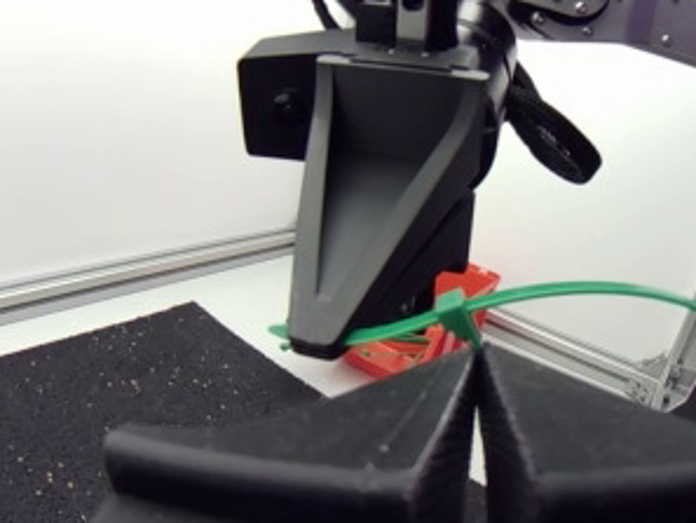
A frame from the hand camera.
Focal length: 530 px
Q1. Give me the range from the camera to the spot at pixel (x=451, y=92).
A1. About 13.5 centimeters.

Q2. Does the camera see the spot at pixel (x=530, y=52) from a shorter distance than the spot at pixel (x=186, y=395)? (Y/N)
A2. N.

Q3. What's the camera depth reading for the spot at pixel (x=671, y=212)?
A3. About 67.6 centimeters.

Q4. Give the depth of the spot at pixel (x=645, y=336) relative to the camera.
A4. About 72.7 centimeters.

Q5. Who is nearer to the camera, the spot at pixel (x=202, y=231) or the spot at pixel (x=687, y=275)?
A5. The spot at pixel (x=687, y=275).

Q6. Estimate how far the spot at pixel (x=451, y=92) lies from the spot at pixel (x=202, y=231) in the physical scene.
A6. About 78.8 centimeters.

